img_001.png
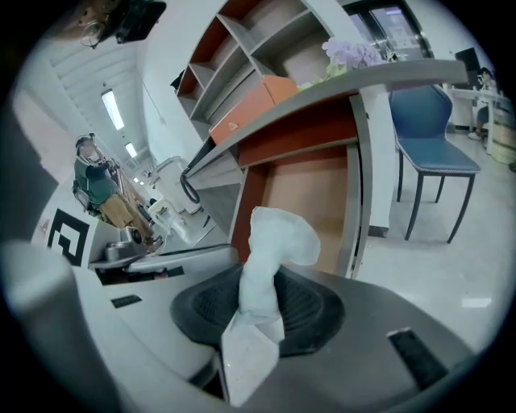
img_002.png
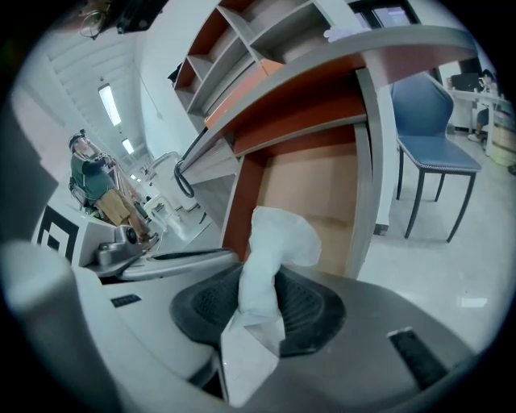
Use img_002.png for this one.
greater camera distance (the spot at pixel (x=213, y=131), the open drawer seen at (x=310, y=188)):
the open drawer seen at (x=310, y=188)
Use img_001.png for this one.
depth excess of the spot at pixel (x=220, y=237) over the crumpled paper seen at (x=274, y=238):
0.818 m
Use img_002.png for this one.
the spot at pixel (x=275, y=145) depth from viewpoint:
0.212 m
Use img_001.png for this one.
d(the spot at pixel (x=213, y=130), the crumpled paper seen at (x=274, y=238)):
0.369 m
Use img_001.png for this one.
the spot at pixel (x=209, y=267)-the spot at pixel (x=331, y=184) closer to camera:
the spot at pixel (x=209, y=267)
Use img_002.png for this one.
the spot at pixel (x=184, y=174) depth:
0.530 m
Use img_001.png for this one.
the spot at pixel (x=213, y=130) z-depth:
0.323 m
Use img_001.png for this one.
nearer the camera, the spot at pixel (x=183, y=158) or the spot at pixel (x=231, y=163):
the spot at pixel (x=231, y=163)
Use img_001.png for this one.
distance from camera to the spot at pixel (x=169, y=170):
1.392 m
